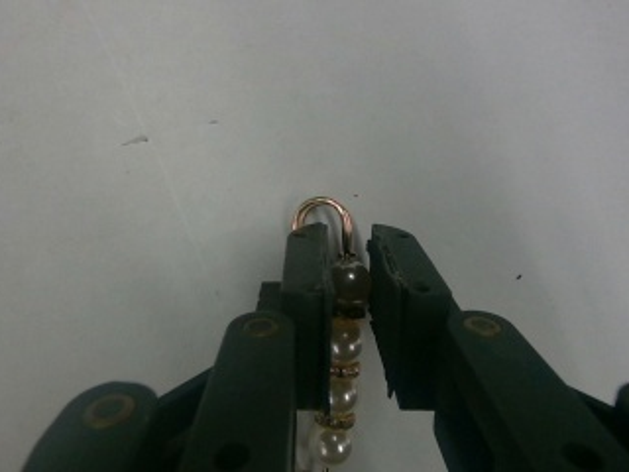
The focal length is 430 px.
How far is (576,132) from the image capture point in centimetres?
11.9

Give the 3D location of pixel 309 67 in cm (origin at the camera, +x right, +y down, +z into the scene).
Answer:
(-0.1, -4.3, 10.8)

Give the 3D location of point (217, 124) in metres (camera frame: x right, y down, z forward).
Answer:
(-0.024, -0.027, 0.105)

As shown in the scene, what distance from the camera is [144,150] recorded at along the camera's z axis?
103 mm

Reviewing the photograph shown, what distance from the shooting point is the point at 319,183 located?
0.109 m

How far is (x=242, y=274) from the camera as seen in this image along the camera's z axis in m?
0.106

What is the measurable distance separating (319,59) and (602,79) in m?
0.080

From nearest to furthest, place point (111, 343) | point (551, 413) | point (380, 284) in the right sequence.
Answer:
point (551, 413) < point (380, 284) < point (111, 343)

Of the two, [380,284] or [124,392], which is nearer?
[124,392]

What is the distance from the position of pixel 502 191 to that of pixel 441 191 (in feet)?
0.057

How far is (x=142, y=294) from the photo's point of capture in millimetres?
103

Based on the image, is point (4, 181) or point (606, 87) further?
point (606, 87)

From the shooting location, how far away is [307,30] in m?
0.108

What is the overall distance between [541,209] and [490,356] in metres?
0.072

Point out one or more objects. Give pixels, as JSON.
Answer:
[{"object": "pearl hair clip", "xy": [341, 341]}]

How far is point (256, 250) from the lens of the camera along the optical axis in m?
0.107

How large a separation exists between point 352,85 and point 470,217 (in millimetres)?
47

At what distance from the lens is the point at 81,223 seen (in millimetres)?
101
